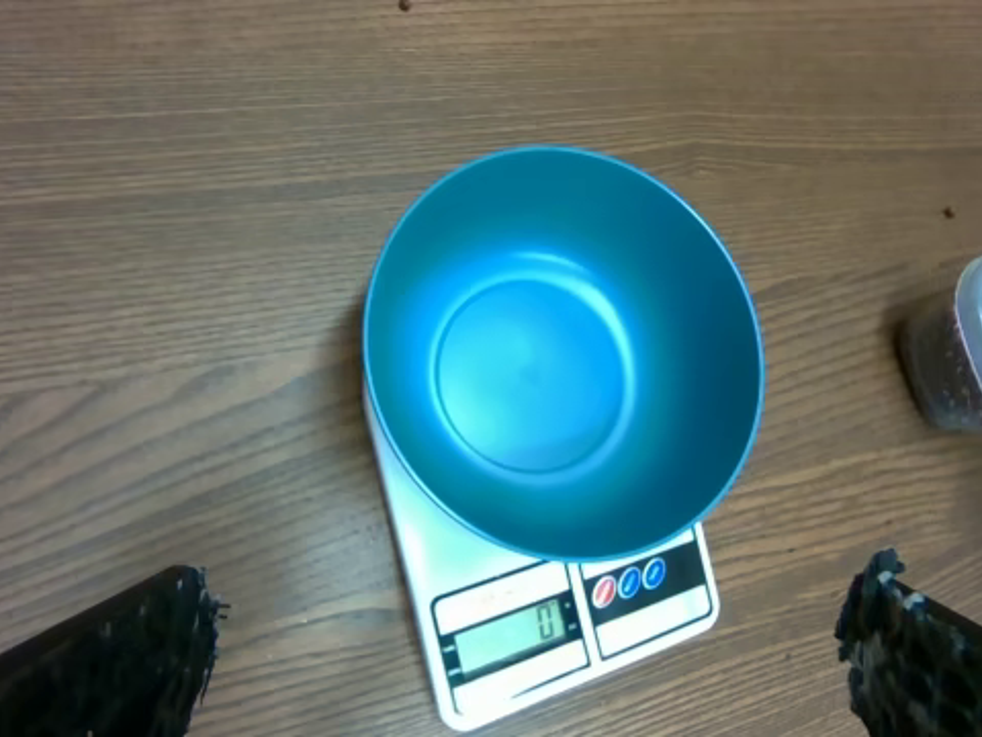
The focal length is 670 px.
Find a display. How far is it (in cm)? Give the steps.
Pixel: (510, 635)
Edges: (459, 655), (562, 615)
Span in pixels = √((562 - 459)² + (655 - 615)²) = 110 px
Real span ≈ 5.1 cm
Depth = focal length × real span / span in pixels = 670 × 5.1 / 110 = 31.1 cm
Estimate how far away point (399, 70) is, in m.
0.38
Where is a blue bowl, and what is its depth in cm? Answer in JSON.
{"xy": [565, 347], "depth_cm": 32.7}
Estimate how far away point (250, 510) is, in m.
0.30
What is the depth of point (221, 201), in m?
0.33
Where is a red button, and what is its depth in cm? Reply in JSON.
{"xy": [606, 586], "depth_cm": 32.6}
